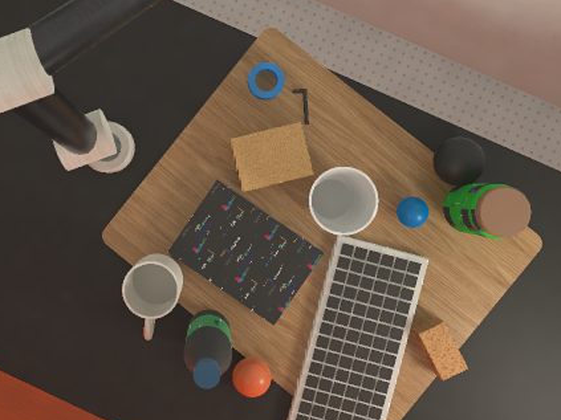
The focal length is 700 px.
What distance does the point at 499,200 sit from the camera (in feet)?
2.952

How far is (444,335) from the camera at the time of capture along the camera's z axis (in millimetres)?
1003

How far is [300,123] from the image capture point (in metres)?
0.963

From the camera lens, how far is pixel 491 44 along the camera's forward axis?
1.489 metres

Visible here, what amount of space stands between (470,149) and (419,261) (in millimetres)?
170

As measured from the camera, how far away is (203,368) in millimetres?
778

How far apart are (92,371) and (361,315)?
1.278ft

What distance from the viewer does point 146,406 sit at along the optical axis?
1.006m

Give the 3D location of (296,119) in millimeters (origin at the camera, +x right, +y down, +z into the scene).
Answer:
(21, -128, 1007)

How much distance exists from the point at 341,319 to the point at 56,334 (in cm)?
40.5

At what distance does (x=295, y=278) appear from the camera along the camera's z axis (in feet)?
3.252

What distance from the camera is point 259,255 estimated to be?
985mm

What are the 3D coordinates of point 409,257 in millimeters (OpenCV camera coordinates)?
(175, 65, 1015)
